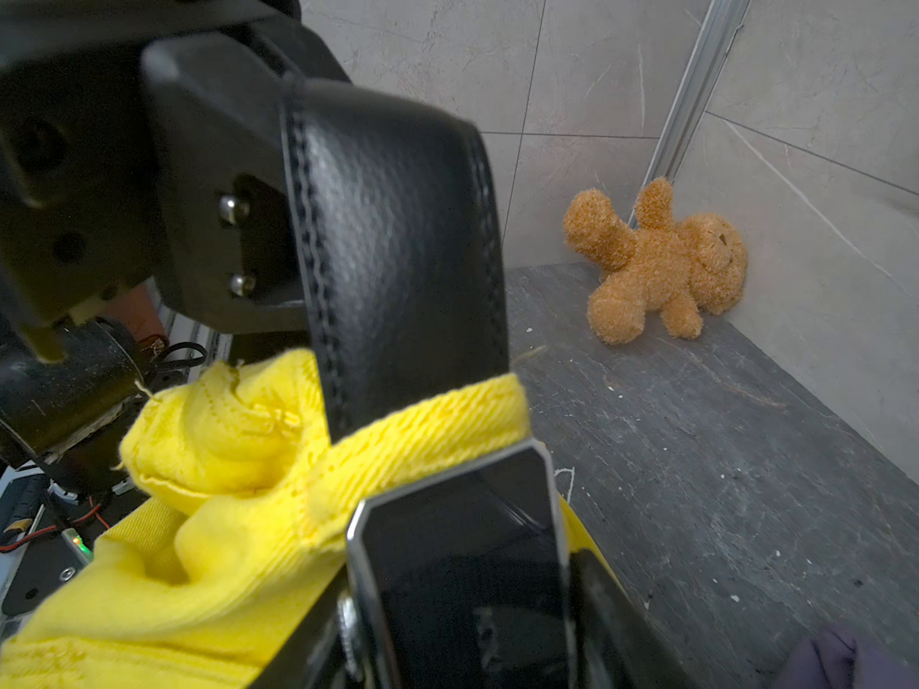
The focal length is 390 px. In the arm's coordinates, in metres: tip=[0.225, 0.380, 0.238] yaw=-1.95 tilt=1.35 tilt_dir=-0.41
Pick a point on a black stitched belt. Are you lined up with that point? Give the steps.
Black stitched belt: at (402, 239)
Where the gripper would land, going straight down: (481, 565)
Gap right in the image ≈ -0.024 m
Gap up in the image ≈ 0.020 m
Image right, in the arm's axes = (cos(yaw), sin(yaw)) = (cos(-1.95), sin(-1.95)) = (-0.370, -0.929)
Image up, in the arm's axes = (-sin(yaw), cos(yaw)) = (0.929, -0.370)
Move = gap right × image right + gap up × image up = -0.024 × (-0.370, -0.929) + 0.020 × (0.929, -0.370) = (0.027, 0.015) m
New position = tip + move = (0.225, 0.380) + (0.027, 0.015) = (0.252, 0.395) m
Length of the move = √(0.027² + 0.015²) = 0.031 m
Lined up (within 0.02 m)? 0.031 ≥ 0.02, so no
